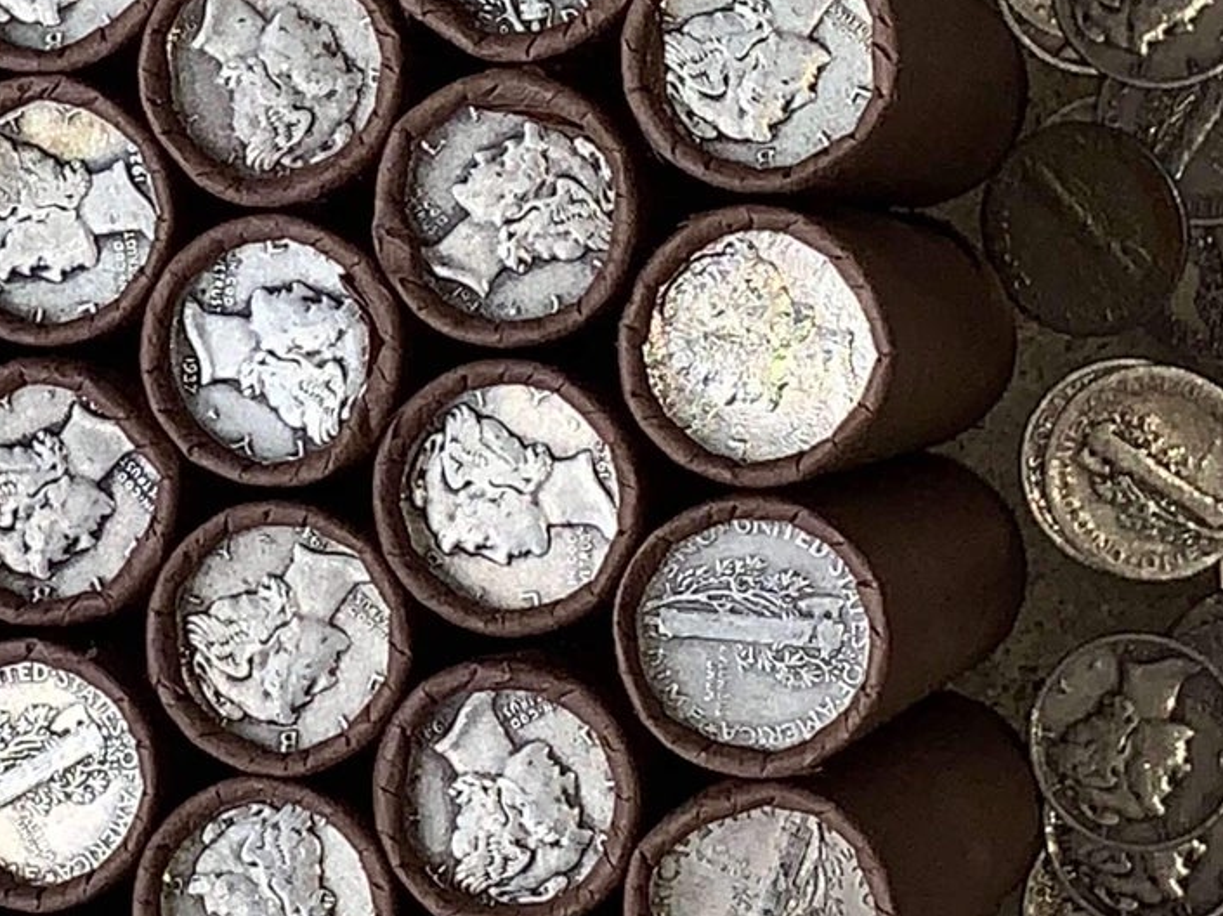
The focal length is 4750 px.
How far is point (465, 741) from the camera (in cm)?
36.1
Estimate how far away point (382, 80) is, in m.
0.362
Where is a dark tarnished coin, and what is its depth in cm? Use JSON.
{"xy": [1086, 229], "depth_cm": 39.7}
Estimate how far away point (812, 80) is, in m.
0.352
